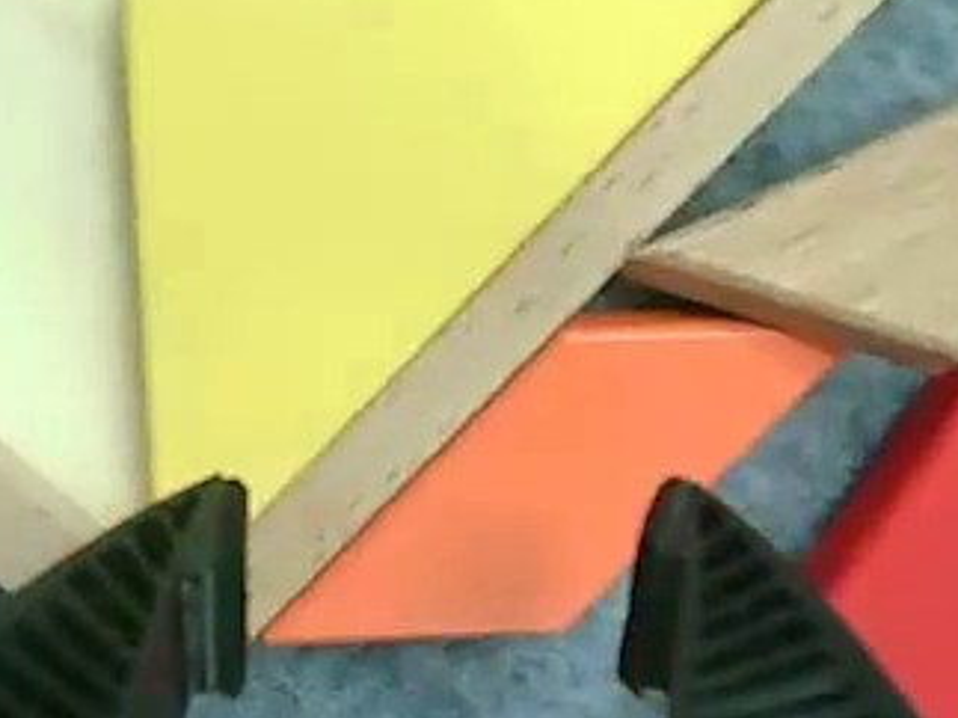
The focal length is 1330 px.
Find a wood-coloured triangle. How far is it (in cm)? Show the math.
Location: (864, 253)
Edge pixels: (819, 170), (907, 362)
Span in pixels = sqrt((907 - 819)^2 + (362 - 170)^2) = 211 px
Actual span: about 2.2 cm
Distance = focal length * actual span / span in pixels = 1330 * 2.2 / 211 = 13.9 cm
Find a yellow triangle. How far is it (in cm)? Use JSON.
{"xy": [360, 191], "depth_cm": 13.7}
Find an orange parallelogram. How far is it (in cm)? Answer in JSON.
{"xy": [538, 479], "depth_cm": 14.5}
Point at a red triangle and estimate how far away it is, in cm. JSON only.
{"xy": [953, 657], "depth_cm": 15.1}
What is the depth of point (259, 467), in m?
0.142
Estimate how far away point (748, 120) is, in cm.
13.8
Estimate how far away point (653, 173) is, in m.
0.139
